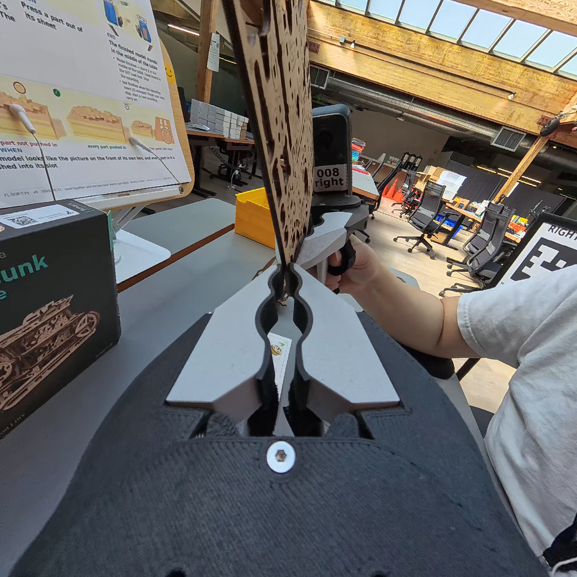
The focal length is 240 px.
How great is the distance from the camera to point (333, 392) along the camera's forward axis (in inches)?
2.61

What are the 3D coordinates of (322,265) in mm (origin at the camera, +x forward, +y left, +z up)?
(196, -28, 19)

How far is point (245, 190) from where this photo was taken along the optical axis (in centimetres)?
402.1

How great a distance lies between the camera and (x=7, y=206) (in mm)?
218

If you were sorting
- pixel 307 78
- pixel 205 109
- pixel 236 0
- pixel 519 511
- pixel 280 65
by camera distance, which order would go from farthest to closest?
pixel 205 109 > pixel 519 511 > pixel 307 78 > pixel 280 65 > pixel 236 0

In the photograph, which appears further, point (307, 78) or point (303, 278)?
point (307, 78)

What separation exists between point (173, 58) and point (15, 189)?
6461mm

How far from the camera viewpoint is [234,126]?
3.06 meters

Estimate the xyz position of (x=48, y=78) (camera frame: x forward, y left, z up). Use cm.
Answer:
(24.6, 24.4, 21.3)

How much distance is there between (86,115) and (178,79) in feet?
20.26

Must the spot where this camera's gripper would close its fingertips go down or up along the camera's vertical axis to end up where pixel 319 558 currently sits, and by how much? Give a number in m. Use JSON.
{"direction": "down", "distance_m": 0.057}

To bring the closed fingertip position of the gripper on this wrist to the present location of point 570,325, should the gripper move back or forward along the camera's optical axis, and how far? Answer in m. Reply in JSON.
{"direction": "forward", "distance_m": 0.125}

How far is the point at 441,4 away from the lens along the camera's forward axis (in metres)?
4.44

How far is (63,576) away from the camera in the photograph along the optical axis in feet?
0.12

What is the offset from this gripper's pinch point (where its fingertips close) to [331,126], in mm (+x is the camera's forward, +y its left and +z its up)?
(75, -41, 138)

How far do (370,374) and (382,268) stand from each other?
318mm

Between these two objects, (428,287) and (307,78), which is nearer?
(307,78)

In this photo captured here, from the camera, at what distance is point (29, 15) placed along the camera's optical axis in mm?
227

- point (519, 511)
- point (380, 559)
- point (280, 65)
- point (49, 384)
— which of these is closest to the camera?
point (380, 559)

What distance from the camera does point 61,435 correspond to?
0.706 ft

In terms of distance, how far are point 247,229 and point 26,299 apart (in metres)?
0.52

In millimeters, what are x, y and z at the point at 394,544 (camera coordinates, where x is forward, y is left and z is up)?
(40, -17, -42)

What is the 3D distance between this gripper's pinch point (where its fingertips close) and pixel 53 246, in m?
0.18

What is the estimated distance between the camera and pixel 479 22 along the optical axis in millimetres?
4511

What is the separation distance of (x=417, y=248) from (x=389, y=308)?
435.5 centimetres

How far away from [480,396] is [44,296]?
2.04 meters

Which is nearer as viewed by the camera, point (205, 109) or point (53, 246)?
point (53, 246)
